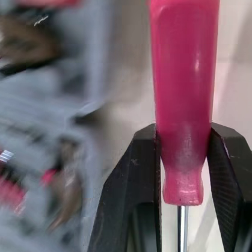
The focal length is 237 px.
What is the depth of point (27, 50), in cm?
13.1
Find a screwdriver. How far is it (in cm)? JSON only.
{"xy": [184, 57], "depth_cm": 7.2}
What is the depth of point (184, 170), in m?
0.095
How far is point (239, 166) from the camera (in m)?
0.068
